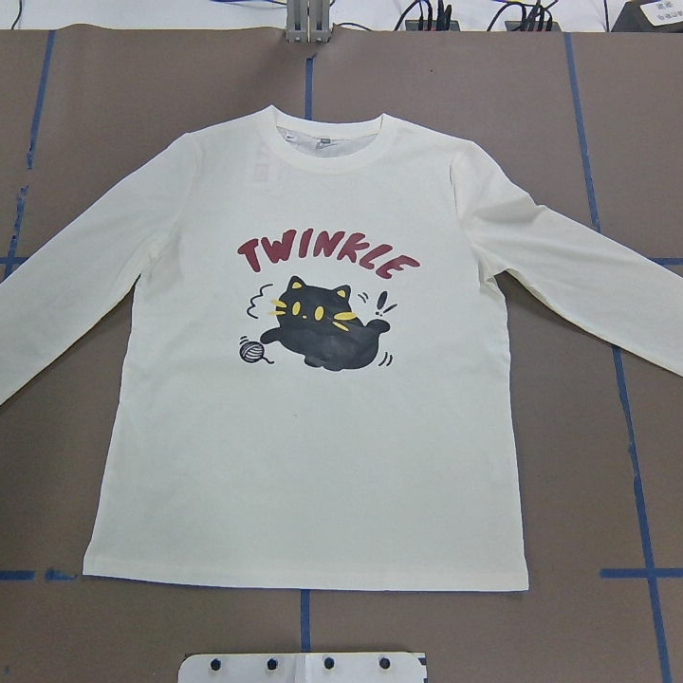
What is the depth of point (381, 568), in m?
0.758
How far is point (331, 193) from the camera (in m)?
0.934
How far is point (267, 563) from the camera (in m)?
0.759
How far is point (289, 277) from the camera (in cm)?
88.5
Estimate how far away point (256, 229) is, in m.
0.915
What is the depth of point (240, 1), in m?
1.203
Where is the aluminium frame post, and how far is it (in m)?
(307, 21), 0.989 m
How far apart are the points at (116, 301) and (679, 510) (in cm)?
74.1
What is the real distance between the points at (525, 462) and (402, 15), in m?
0.806
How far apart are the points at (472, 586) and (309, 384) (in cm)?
30.3
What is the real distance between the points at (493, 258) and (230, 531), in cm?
48.4
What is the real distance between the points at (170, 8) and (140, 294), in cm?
63.5
